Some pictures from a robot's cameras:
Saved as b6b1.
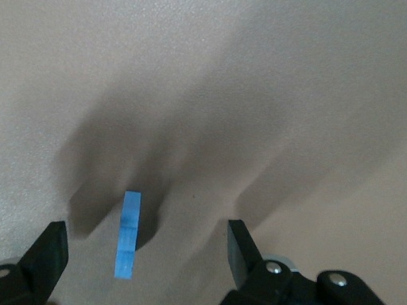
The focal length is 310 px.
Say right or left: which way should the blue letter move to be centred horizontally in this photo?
right
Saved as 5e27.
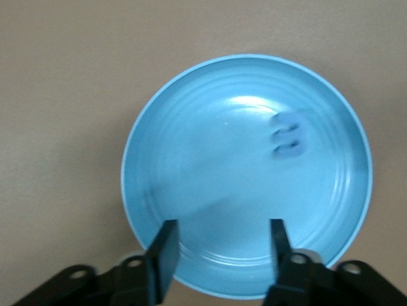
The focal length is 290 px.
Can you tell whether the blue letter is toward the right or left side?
right
